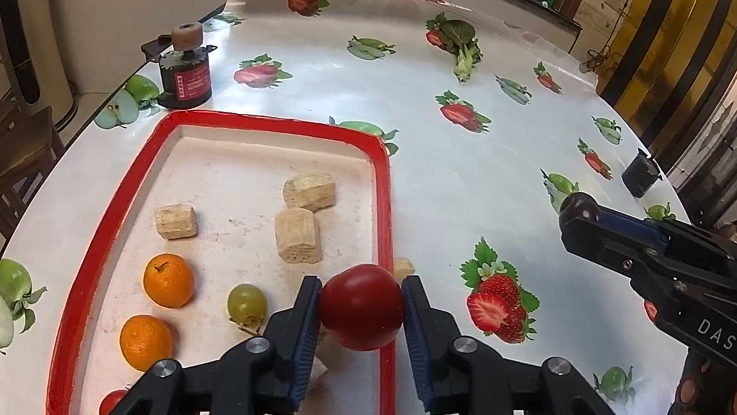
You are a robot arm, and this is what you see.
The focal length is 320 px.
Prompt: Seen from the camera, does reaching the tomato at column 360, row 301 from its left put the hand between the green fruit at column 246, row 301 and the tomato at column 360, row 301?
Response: yes

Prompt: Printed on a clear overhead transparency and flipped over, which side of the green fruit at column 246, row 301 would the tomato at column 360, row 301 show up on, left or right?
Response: left

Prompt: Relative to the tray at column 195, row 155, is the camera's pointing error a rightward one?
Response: yes

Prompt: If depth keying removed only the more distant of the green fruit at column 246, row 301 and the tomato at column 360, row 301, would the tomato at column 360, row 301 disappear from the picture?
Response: no

